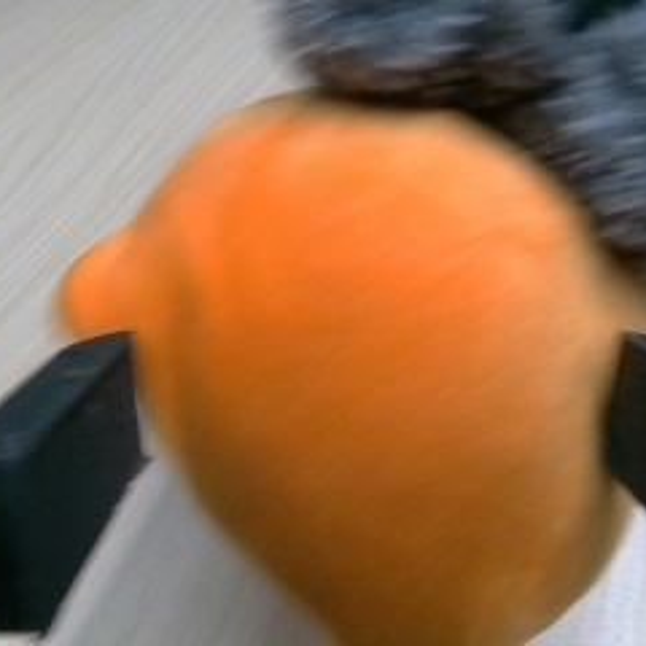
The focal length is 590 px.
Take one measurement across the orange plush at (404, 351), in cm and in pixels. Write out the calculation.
Physical size: about 8.2 cm
Endpoints: (226, 530), (563, 194)
Size in pixels = sqrt((563 - 226)^2 + (530 - 194)^2) = 476 px
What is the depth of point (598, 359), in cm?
8.8
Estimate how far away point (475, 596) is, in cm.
9.5
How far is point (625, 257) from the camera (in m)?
0.10
